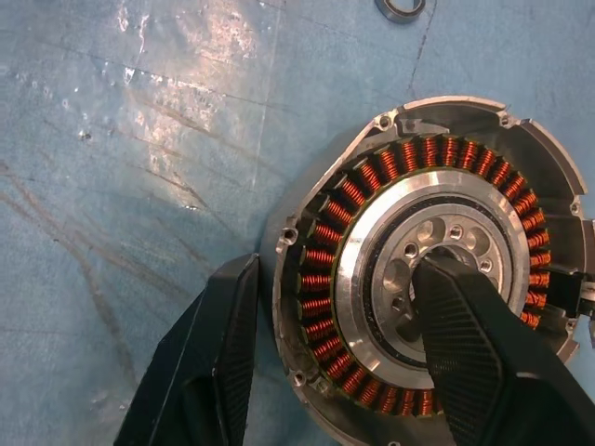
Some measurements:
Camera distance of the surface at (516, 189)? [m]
0.105 m
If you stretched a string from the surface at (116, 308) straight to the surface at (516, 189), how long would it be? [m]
0.116 m
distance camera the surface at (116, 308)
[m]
0.095 m
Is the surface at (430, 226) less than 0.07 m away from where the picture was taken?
no
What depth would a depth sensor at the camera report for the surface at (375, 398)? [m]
0.100 m
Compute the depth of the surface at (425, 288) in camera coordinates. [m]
0.093 m
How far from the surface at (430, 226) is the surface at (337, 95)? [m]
0.053 m
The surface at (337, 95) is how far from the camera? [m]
0.120 m
